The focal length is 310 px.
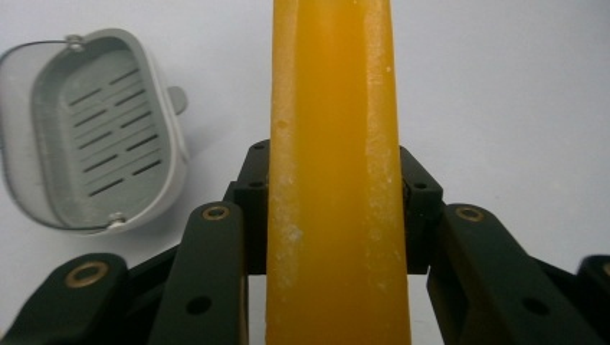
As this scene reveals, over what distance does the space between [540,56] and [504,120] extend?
7.4cm

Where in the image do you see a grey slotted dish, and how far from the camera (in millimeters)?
(94, 132), 196 millimeters

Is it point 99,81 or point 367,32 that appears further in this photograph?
point 99,81

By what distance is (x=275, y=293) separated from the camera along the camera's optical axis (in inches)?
2.76

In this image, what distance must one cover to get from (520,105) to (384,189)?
24.5cm

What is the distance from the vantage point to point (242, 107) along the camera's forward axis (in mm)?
241

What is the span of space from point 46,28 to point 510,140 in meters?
0.38

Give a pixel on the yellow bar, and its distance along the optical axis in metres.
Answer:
[334,144], 0.075 metres

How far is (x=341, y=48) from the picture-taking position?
8.0 cm

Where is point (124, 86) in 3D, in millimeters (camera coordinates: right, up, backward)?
(-114, 54, -198)

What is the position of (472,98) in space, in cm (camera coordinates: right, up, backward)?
(13.7, 6.0, -25.2)

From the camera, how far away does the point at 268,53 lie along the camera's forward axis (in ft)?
0.84

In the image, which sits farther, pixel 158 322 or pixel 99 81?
pixel 99 81

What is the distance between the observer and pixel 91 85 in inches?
8.00

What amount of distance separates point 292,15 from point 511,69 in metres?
0.26

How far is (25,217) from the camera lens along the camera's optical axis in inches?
8.20

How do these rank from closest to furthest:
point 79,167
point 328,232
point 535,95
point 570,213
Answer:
point 328,232 → point 79,167 → point 570,213 → point 535,95

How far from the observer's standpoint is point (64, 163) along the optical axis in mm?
192

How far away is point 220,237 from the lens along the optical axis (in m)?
0.07
